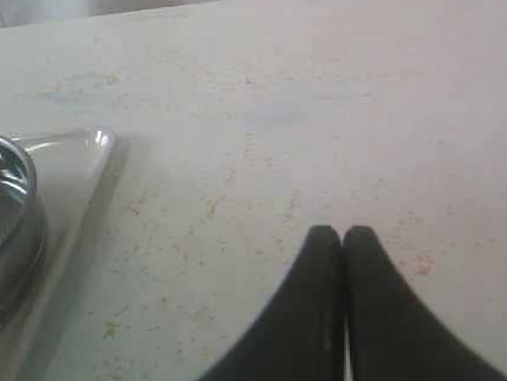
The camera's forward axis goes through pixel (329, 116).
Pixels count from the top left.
**Question:** I need the 3D location of the sieve in the camera's coordinate frame (x right, y down, z forward). What is it in cm?
**Answer:** (-16.2, 7.4, 29.4)

